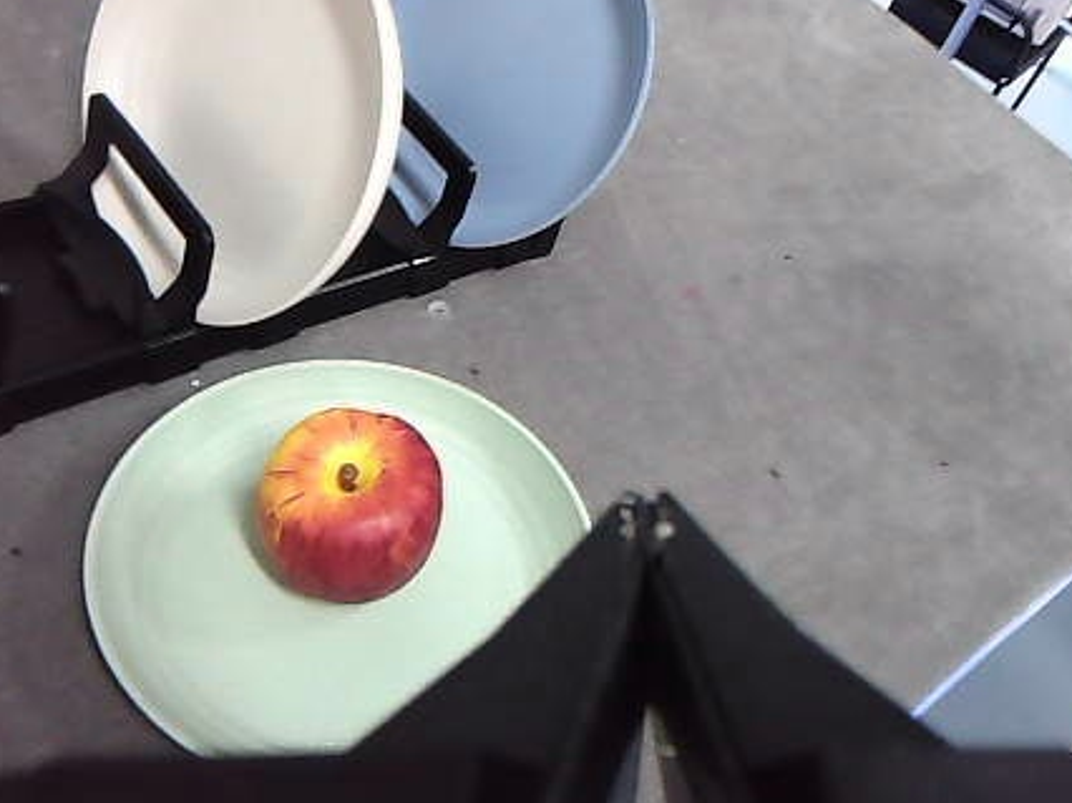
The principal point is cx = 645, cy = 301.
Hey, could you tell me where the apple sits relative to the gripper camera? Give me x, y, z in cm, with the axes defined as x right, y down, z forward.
-11.4, 7.5, 44.1
